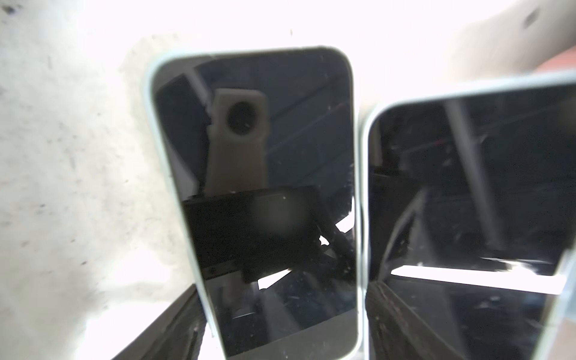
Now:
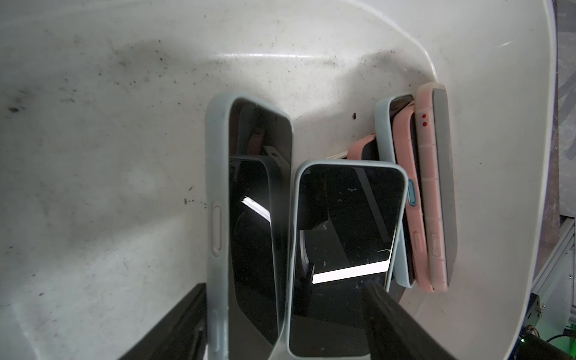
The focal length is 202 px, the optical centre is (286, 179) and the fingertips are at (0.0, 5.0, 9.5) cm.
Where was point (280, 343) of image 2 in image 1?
[357, 353]
